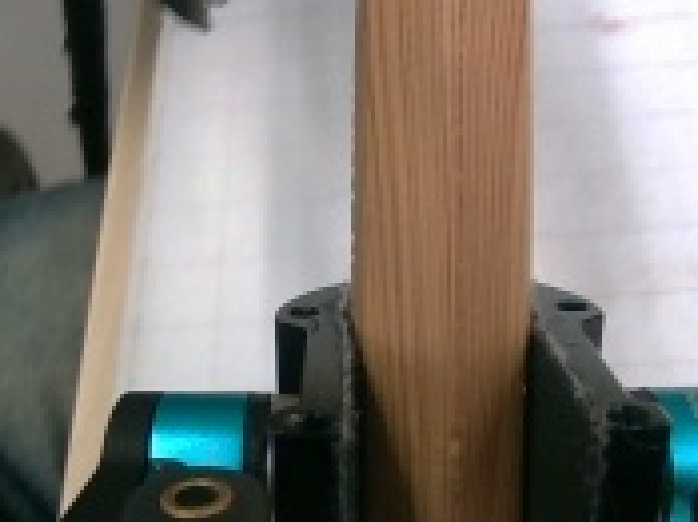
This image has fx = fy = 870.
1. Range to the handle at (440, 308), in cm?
8.0 cm
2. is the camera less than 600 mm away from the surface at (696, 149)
Yep
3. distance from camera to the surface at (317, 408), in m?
0.075 m
